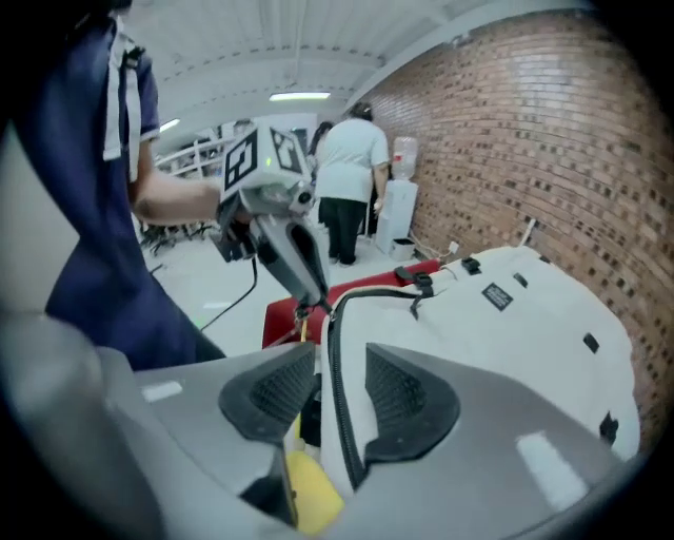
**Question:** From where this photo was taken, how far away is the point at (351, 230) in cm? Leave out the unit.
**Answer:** 145.8

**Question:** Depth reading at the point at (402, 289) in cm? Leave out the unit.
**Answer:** 27.5

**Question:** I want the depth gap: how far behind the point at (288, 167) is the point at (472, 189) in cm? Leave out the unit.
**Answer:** 87.2

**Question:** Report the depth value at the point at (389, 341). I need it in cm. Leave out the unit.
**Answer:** 18.5

